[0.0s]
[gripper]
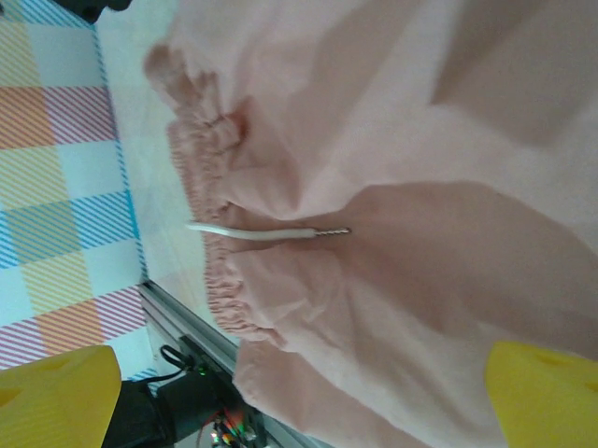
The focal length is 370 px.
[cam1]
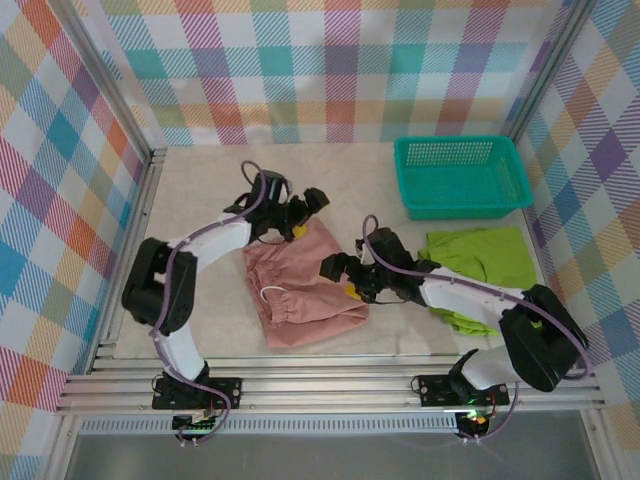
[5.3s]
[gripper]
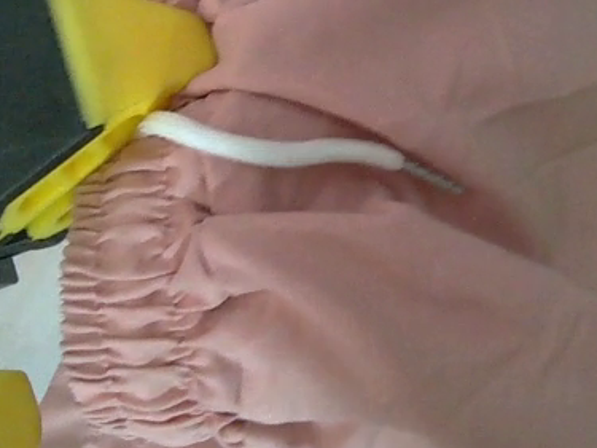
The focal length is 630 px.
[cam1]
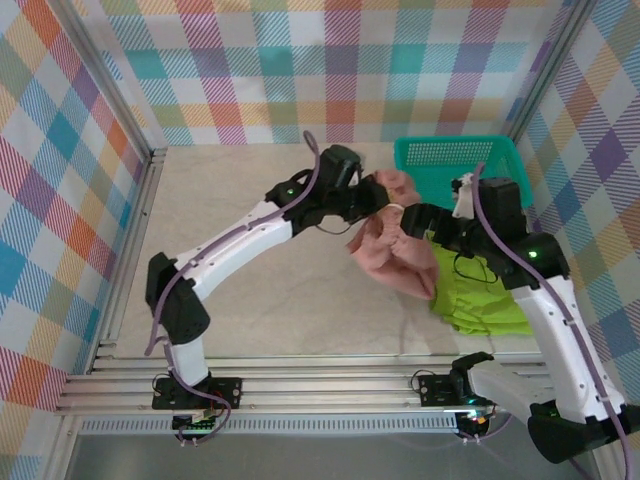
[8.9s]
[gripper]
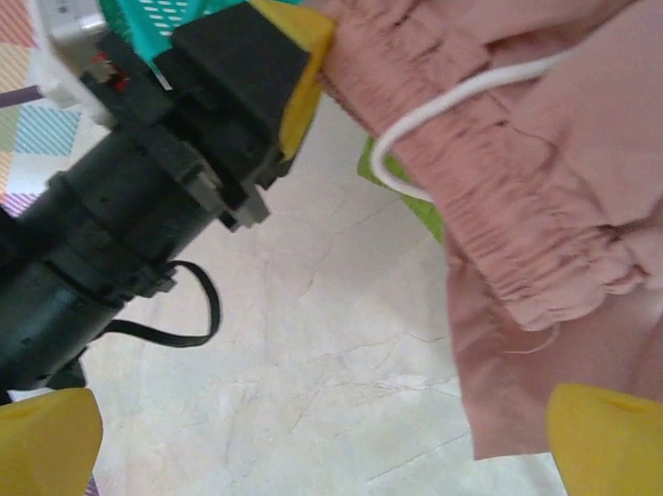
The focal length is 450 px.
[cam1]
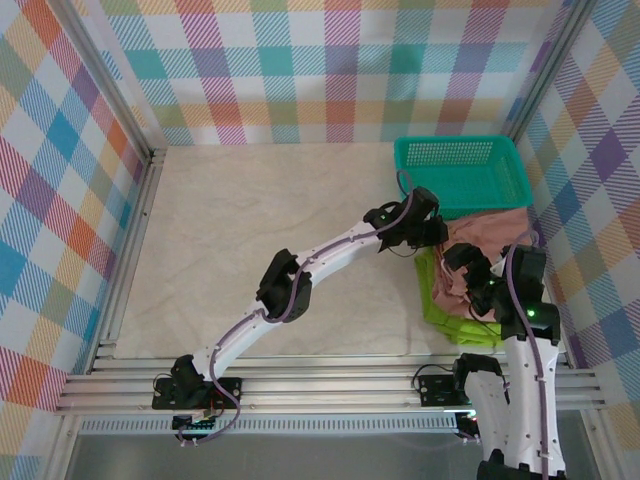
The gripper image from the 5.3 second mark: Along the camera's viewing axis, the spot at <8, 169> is 0.13 m out.
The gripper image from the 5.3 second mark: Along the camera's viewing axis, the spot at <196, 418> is 0.14 m out.
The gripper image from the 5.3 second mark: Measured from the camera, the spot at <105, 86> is 0.13 m away.
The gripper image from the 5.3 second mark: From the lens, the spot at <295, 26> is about 0.14 m away.
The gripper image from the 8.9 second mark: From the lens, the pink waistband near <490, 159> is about 0.15 m away.
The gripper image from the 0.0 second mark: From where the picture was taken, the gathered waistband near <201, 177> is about 0.23 m away.
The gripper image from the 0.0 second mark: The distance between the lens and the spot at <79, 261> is 0.61 m.
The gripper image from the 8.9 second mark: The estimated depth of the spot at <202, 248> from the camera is 0.45 m.
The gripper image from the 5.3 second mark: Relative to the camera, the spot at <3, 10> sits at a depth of 0.13 m.
